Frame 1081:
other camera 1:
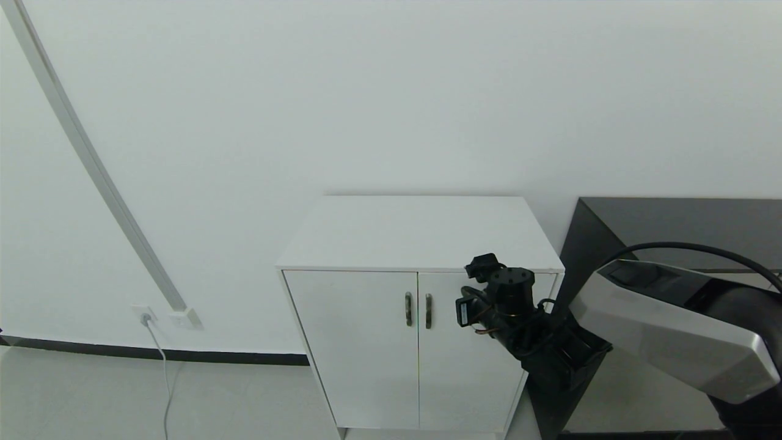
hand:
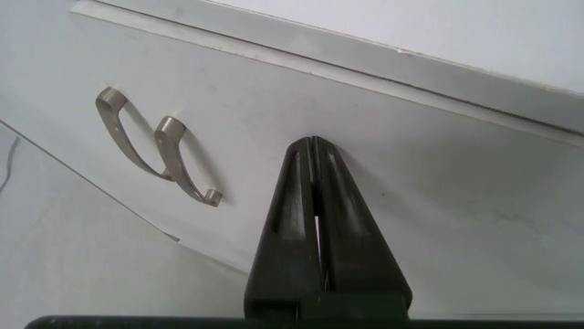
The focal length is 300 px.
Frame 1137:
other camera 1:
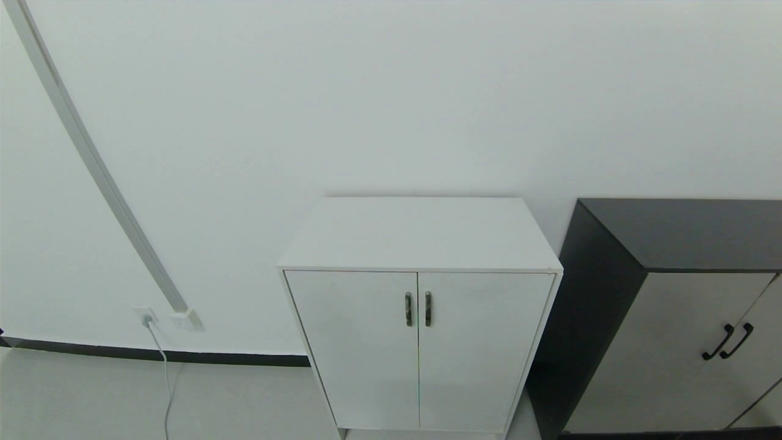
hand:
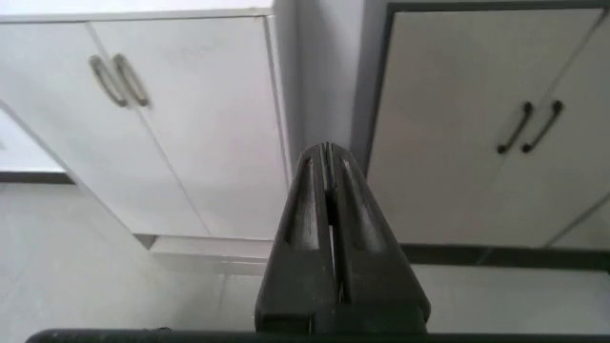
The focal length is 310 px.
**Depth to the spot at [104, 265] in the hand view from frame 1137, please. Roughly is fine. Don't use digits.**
One hundred eight centimetres.

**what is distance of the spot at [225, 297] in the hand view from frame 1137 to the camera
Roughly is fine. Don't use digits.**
One hundred centimetres.

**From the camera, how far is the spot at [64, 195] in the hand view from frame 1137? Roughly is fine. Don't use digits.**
One hundred twenty-six centimetres.

